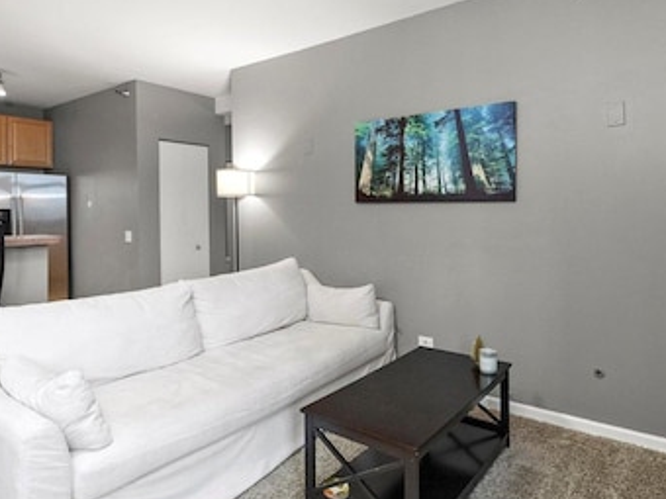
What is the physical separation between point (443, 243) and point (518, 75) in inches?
44.1

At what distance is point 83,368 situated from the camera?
214 cm

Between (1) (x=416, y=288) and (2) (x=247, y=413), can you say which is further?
(1) (x=416, y=288)

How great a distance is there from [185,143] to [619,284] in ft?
14.2

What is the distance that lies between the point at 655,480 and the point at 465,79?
2317 mm

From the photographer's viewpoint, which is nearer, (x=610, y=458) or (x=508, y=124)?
(x=610, y=458)

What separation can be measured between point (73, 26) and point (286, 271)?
2266 millimetres

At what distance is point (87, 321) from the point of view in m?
2.21

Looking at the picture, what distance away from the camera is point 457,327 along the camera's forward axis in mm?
2934

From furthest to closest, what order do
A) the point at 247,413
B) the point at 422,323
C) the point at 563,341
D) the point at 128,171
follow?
the point at 128,171, the point at 422,323, the point at 563,341, the point at 247,413

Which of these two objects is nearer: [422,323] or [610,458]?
[610,458]

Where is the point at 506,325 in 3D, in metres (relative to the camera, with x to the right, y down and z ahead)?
(1.06, 0.45, 2.71)

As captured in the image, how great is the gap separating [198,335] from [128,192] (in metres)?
2.70

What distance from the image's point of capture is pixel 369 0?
9.13 feet

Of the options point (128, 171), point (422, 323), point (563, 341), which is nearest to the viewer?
point (563, 341)

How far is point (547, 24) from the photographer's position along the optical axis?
2.40m

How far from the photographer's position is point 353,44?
3.32 m

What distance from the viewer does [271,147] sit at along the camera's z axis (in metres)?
3.94

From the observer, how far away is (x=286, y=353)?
2.53 meters

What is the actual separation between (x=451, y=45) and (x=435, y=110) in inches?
16.3

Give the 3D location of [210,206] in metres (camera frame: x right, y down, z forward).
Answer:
(-1.33, -0.52, 5.37)

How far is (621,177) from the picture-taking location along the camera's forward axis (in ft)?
7.29

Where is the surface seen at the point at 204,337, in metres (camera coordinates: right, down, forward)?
(-0.68, 0.47, 2.67)
